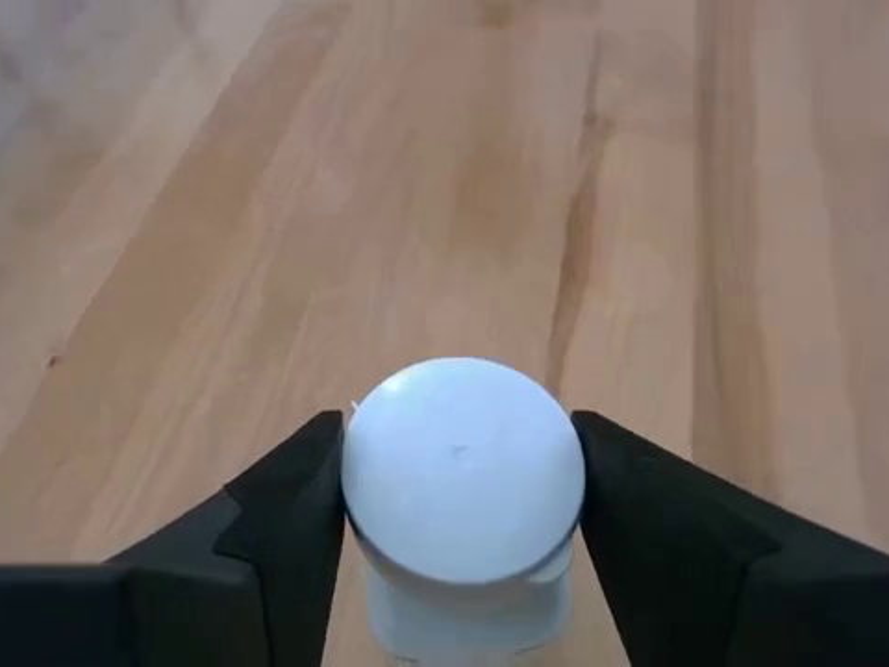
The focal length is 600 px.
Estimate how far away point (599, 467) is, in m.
0.09
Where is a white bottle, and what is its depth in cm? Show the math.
Pixel: (463, 469)
Opposite edges: (349, 512), (578, 512)
Apparent span = 578 − 349 = 229 px
True span ≈ 3.6 cm
Depth = focal length × true span ÷ apparent span = 600 × 3.6 ÷ 229 = 9.4 cm
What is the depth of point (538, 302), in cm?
22.1
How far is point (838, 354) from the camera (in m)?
0.19
